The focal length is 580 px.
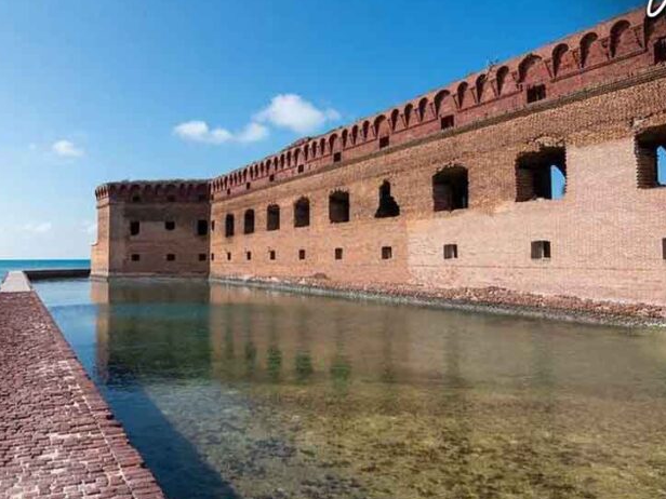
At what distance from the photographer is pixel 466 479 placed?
4.07 metres

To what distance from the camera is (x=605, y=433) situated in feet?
16.9

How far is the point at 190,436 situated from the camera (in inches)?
191

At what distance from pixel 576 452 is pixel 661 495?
0.79 meters

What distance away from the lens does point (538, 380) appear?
7155 mm

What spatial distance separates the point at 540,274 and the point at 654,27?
5.62m

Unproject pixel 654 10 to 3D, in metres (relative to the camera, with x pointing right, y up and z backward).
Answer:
(6.45, 4.86, -12.41)

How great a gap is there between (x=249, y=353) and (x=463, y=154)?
32.4ft

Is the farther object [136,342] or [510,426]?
[136,342]

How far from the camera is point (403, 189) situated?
1844 centimetres

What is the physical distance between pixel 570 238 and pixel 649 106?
10.1 feet

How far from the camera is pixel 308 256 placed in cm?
2315

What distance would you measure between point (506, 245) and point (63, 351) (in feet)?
36.8

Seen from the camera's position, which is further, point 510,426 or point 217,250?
point 217,250

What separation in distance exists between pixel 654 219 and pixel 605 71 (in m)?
3.50

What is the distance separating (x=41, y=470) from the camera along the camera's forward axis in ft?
10.4

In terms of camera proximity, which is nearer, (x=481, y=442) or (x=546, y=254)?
(x=481, y=442)

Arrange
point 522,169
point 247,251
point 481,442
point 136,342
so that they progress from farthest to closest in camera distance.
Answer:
point 247,251 > point 522,169 > point 136,342 > point 481,442

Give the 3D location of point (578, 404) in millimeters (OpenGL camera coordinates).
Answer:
(2408, -1532, -6101)

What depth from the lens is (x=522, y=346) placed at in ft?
31.7

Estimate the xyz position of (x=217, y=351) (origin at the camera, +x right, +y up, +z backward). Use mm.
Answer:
(-1809, -1590, -8974)

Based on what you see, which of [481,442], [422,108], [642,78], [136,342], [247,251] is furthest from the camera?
[247,251]

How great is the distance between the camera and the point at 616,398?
6.40 m
